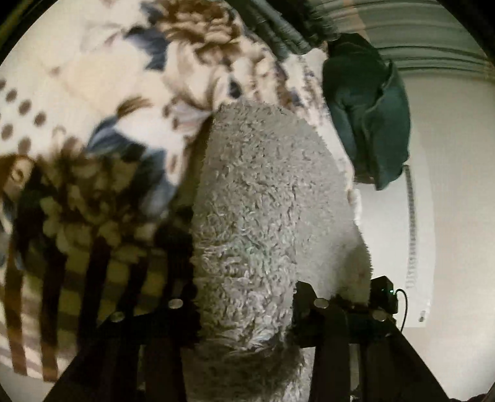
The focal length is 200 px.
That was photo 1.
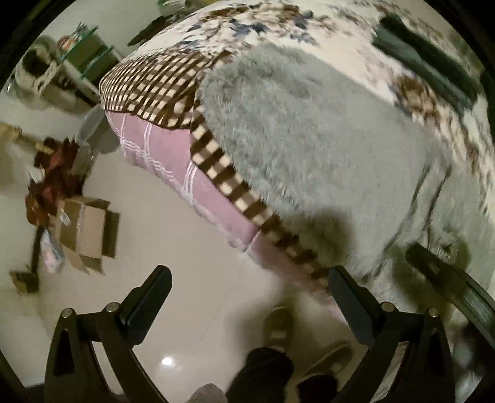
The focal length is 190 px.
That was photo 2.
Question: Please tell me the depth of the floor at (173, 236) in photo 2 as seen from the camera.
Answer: about 0.763 m

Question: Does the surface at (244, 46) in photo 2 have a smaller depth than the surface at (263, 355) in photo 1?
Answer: no

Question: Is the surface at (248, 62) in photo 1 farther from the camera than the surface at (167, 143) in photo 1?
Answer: yes

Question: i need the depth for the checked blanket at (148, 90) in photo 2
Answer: about 0.311 m

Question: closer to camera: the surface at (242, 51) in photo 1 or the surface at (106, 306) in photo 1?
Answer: the surface at (106, 306) in photo 1

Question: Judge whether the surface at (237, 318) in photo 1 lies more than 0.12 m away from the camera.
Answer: no

